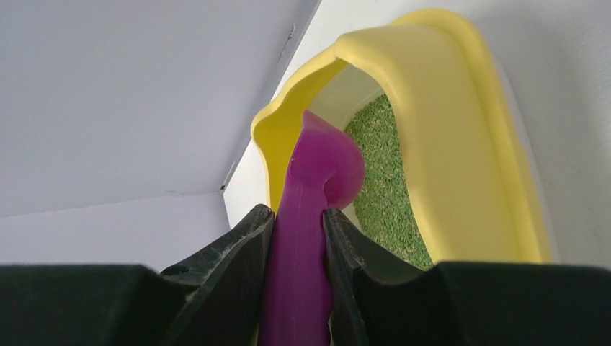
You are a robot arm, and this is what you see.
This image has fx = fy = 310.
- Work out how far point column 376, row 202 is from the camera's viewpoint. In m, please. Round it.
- Roughly 0.41 metres.
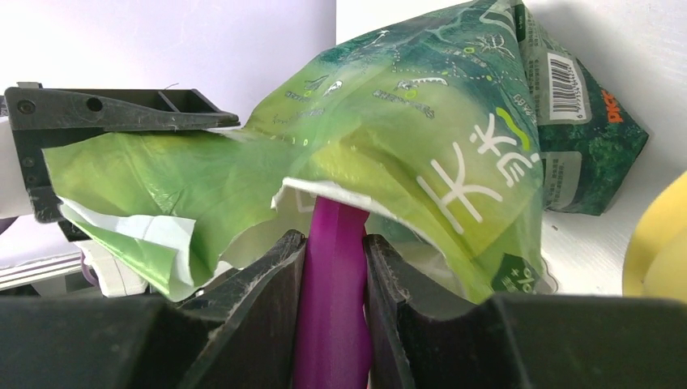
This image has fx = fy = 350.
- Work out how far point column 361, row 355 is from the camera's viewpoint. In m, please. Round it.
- Roughly 0.09 metres.
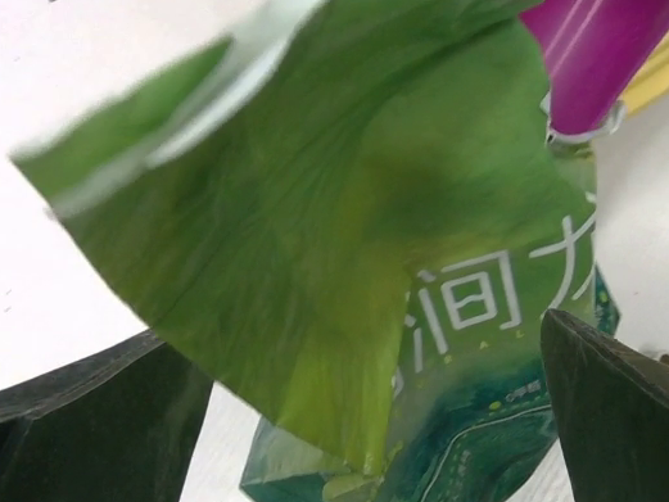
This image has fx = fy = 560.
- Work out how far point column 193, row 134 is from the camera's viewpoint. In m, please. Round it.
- Roughly 0.08 metres.
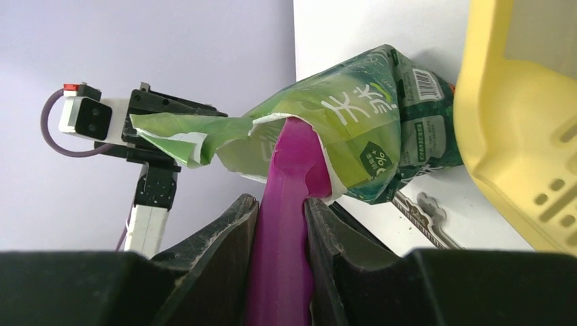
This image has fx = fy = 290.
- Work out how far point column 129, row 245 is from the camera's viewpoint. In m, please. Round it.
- Roughly 0.48 metres.
